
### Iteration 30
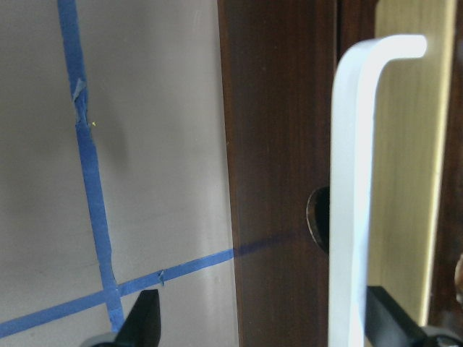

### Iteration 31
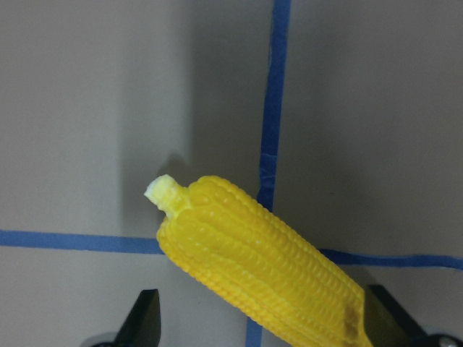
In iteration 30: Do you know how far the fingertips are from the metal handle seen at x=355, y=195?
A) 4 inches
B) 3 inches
B
